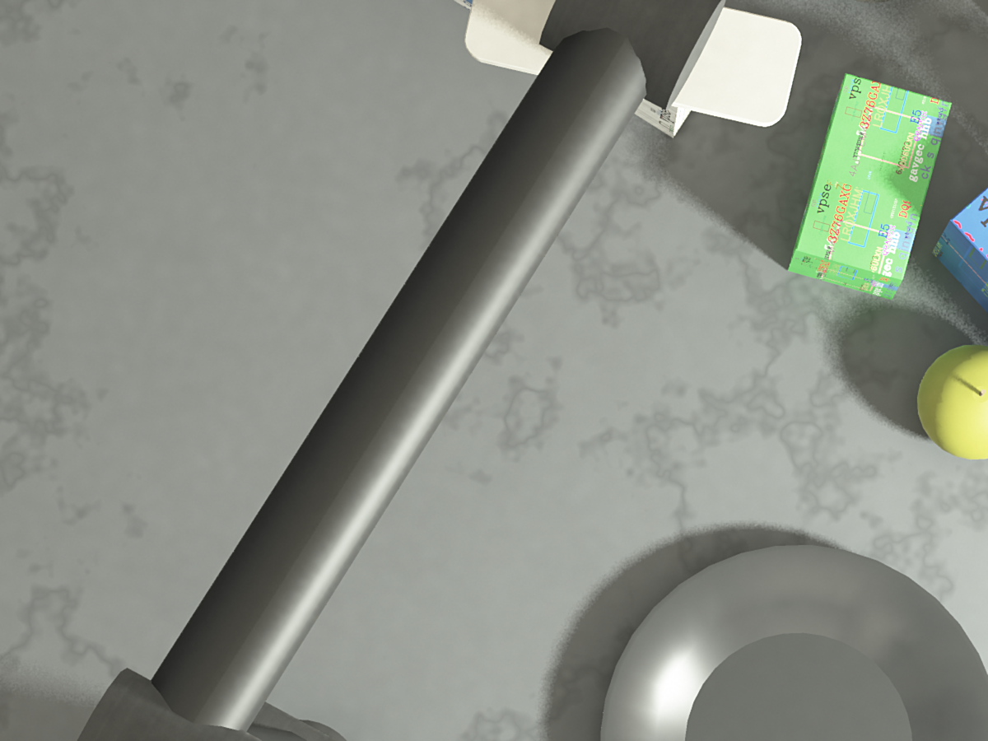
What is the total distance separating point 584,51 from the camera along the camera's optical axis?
60.03 inches

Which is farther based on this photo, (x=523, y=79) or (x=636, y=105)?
(x=523, y=79)

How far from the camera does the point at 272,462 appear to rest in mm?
2153

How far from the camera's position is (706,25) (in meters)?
1.529

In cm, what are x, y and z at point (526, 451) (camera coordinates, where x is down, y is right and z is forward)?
(4.5, 1.8, 215.3)

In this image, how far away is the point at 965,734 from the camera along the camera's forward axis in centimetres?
211.1

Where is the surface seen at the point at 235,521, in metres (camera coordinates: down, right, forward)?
(0.084, -0.143, 2.149)

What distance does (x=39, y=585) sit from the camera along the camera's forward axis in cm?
214.4

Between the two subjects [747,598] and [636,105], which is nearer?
[636,105]

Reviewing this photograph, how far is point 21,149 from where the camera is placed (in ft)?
7.158

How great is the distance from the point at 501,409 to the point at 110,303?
8.91 inches

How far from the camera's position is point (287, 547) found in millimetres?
1452

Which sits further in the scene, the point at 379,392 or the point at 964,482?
the point at 964,482

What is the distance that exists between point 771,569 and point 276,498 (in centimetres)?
70.0

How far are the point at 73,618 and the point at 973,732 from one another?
19.56 inches

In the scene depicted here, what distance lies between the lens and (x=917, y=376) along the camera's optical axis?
2157 mm

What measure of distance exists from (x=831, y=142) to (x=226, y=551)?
401mm
